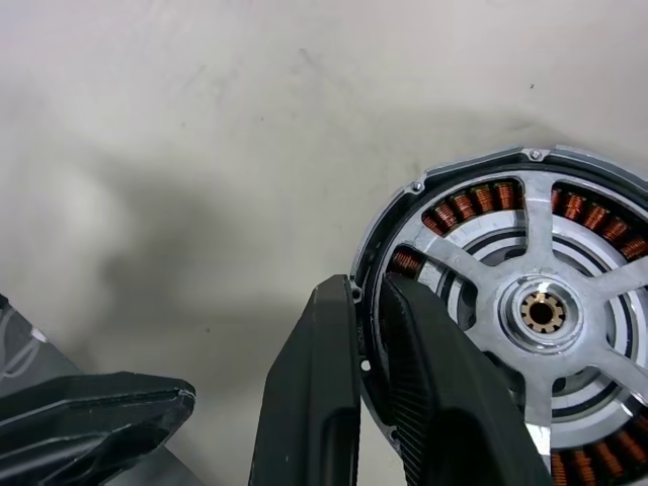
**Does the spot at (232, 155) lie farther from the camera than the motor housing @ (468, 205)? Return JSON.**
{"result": true}

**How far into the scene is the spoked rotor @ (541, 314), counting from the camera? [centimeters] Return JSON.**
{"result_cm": 8.8}

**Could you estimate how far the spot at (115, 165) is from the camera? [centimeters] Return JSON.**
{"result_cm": 20.2}

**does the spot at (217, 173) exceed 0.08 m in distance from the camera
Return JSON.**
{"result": true}

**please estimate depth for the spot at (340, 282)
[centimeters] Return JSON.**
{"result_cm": 8.2}

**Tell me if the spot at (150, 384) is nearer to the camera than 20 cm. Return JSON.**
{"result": true}

